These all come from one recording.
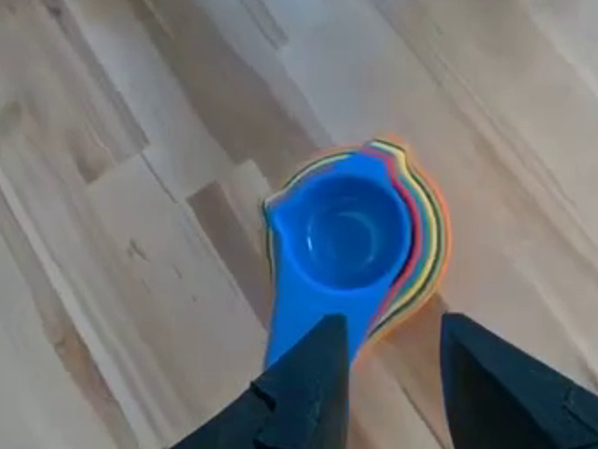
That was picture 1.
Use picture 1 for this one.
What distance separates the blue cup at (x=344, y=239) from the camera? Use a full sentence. Relative to the camera, the blue cup at (x=344, y=239) sits at a depth of 24.9 cm.
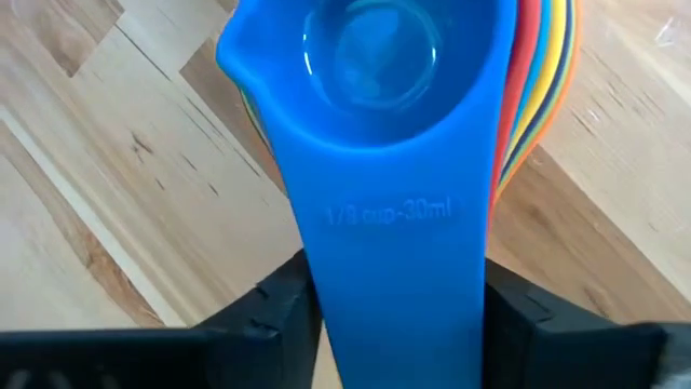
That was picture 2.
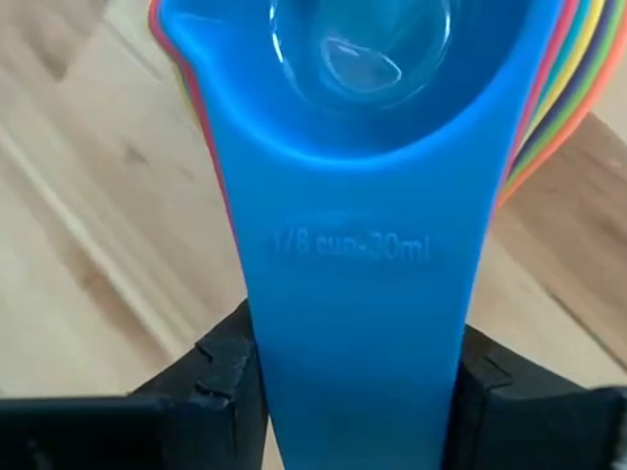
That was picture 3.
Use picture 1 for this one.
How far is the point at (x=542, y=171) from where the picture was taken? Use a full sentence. The distance from the camera to the point at (x=542, y=171) is 30.1 cm.
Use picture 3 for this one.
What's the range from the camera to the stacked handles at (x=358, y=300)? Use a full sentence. The stacked handles at (x=358, y=300) sits 7.2 cm from the camera.
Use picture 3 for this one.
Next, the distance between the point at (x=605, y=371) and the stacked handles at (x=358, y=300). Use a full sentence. Measured point to point, the point at (x=605, y=371) and the stacked handles at (x=358, y=300) are 11.1 cm apart.
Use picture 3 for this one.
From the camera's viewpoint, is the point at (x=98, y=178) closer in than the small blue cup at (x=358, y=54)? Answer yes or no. No.
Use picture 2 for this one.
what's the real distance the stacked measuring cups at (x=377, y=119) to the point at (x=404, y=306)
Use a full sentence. The real-world distance between the stacked measuring cups at (x=377, y=119) and the point at (x=404, y=306) is approximately 4.3 cm.
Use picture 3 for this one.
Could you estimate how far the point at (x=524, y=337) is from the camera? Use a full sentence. Looking through the camera, the point at (x=524, y=337) is about 14.2 cm away.
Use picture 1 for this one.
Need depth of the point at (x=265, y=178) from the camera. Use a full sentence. The point at (x=265, y=178) lies at roughly 32.3 cm from the camera.
